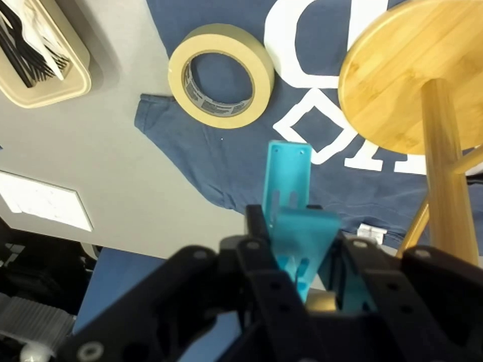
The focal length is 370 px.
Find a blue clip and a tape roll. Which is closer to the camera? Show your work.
Blue clip: pixel (303, 228), depth: about 14.3 cm
Tape roll: pixel (216, 38), depth: about 35.6 cm
Depths: 14.3 < 35.6
Closer: blue clip
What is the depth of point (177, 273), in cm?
11.0
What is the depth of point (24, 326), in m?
2.089
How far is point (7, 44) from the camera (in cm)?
46.6
